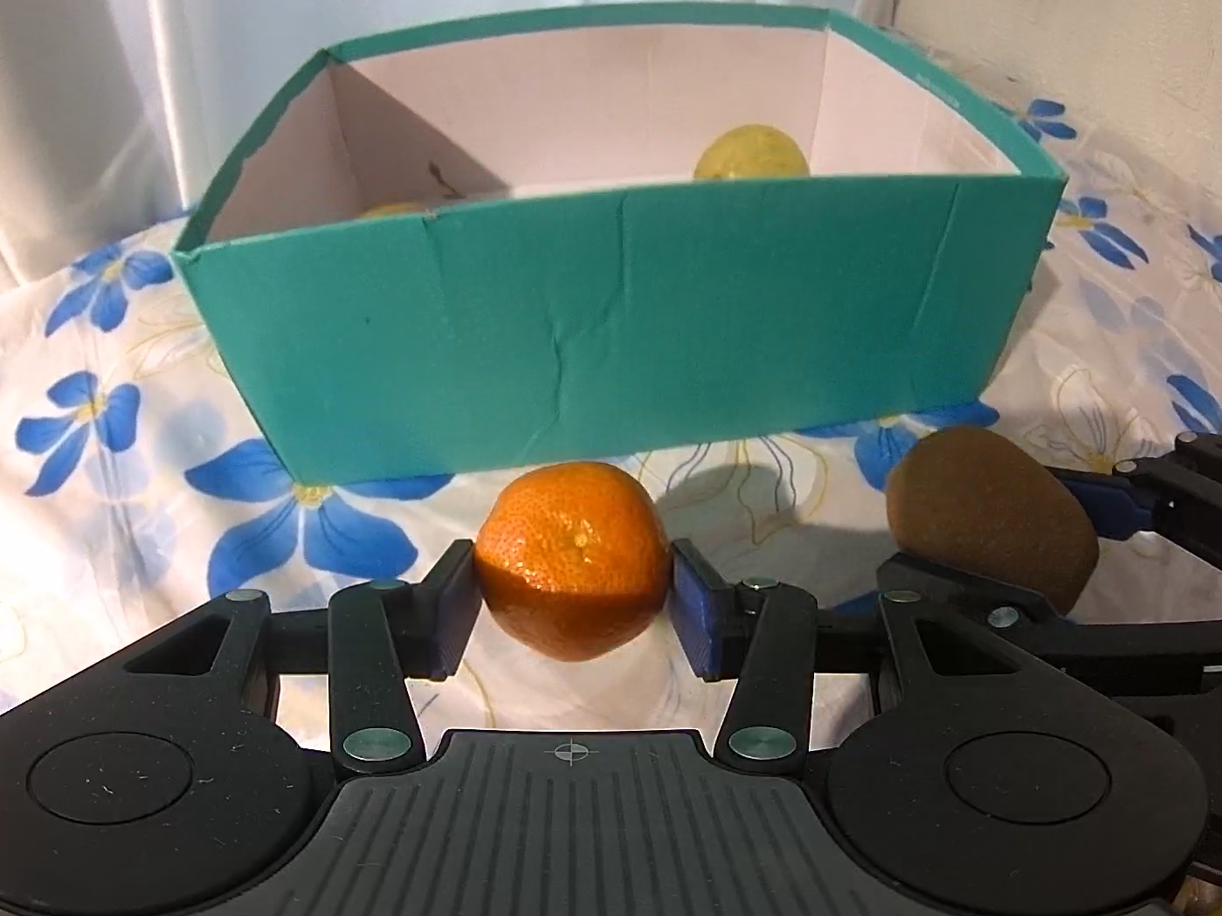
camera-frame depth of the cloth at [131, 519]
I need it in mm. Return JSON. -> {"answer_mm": 223}
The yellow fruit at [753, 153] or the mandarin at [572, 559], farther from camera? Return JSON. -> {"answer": "yellow fruit"}
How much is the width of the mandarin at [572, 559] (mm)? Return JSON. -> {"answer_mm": 38}
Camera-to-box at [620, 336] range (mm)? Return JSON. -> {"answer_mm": 190}
